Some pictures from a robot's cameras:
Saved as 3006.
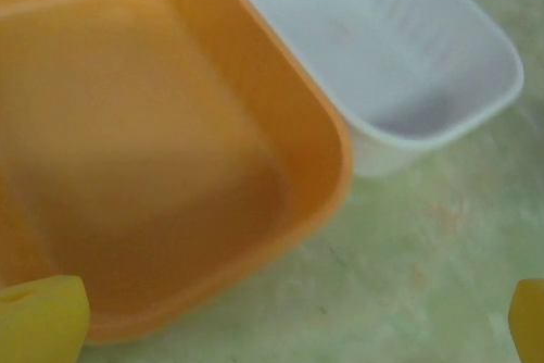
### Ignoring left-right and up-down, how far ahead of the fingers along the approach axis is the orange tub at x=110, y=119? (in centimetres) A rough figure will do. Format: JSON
{"result_cm": 16}

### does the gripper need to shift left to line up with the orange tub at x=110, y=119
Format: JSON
{"result": true}

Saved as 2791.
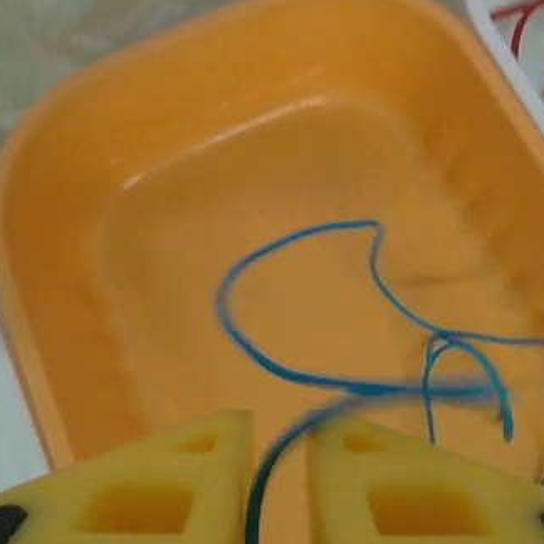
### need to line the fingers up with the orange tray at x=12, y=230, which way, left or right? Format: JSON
{"result": "left"}

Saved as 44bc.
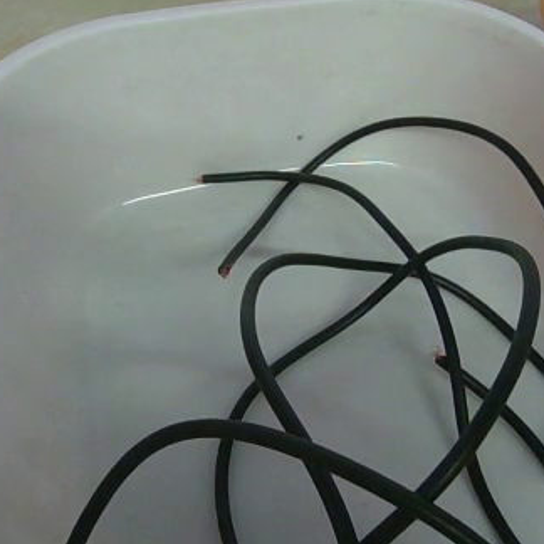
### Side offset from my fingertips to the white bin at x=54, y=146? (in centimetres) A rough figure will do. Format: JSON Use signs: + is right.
{"right_cm": -6}

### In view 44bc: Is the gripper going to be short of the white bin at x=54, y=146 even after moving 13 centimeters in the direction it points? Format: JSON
{"result": false}

